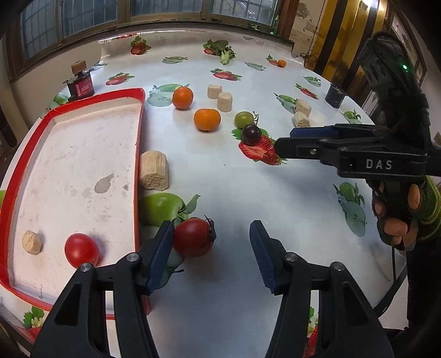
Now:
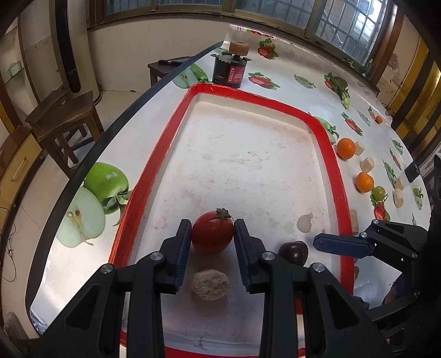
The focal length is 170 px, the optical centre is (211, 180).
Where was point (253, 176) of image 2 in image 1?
[68, 163]
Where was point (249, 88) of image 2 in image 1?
[100, 92]
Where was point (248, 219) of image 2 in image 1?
[57, 195]
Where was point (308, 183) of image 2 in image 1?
[116, 149]
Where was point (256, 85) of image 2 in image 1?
[109, 86]
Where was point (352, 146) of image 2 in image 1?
[186, 93]
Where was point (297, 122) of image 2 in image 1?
[127, 101]
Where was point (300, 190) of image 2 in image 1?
[105, 157]
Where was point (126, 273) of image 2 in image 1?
on the gripper
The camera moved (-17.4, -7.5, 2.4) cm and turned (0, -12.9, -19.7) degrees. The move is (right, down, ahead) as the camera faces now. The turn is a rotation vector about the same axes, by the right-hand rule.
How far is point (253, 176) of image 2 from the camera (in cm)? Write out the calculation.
In image 1: (68, 163)
Lens distortion: too large to triangulate
Depth by eye ≈ 17.8 cm
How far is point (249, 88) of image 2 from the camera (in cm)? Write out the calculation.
In image 1: (100, 92)
Lens distortion: too large to triangulate
Depth by eye ≈ 29.6 cm
